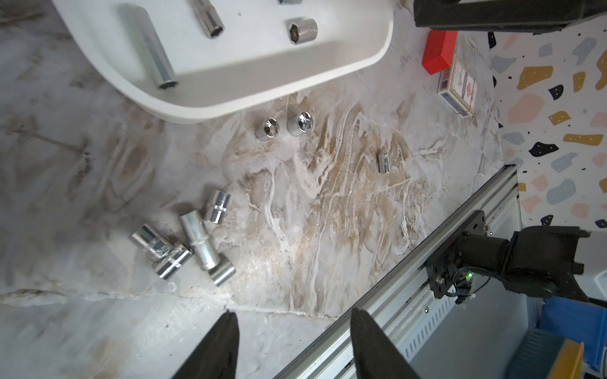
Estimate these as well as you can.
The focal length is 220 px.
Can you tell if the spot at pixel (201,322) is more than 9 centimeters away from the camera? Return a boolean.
True
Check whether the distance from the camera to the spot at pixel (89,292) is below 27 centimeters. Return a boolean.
True
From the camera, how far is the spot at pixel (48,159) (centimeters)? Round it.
14 centimeters.
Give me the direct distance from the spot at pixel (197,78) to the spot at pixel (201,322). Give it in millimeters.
195 millimeters.
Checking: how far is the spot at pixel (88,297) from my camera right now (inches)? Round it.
6 inches.
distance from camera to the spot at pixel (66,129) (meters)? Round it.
0.14 meters.
